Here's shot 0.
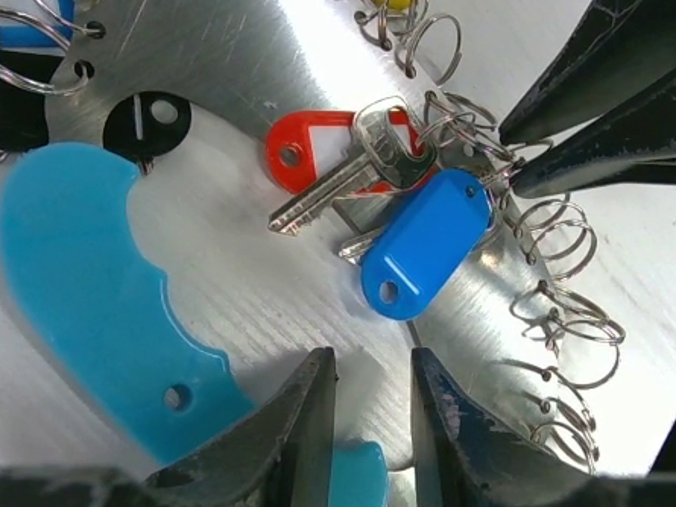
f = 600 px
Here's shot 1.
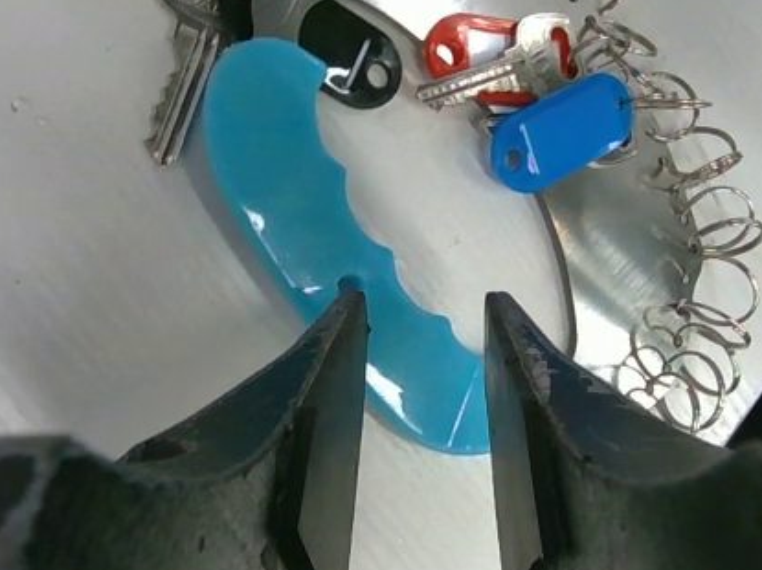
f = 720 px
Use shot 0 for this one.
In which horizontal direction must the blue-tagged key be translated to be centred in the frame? left
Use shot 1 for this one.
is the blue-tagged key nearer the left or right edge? right
